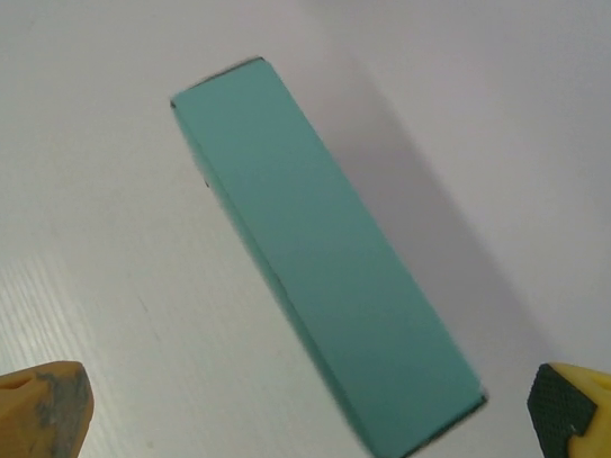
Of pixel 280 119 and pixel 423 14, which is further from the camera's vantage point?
pixel 423 14

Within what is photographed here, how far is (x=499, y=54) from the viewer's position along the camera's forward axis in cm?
29.4

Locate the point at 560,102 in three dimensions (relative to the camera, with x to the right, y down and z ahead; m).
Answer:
(0.168, -0.083, 0.284)

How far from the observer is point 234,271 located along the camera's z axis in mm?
254

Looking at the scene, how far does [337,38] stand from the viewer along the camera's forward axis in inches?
11.64

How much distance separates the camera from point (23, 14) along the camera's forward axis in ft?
0.985

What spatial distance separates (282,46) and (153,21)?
9.2cm

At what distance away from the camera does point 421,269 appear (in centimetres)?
25.5

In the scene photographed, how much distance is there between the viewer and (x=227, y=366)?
0.240 m

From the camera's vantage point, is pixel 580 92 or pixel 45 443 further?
pixel 580 92

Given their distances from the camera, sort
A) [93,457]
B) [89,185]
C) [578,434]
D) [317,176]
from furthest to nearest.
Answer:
[89,185]
[93,457]
[317,176]
[578,434]

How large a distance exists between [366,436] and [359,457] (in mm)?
112

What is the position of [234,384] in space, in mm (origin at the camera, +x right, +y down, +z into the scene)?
(-38, 84, 237)

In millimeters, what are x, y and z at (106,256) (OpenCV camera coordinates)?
(-116, 16, 256)

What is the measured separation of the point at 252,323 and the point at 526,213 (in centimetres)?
17.5

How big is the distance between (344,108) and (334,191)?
14.6cm

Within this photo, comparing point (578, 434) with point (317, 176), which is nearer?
point (578, 434)

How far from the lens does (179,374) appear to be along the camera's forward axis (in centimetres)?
23.8

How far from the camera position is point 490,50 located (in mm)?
294

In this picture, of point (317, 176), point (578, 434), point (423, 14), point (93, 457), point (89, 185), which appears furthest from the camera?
point (423, 14)

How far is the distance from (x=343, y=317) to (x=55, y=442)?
0.083m

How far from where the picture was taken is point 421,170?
27.1cm

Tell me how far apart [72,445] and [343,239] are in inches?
3.65
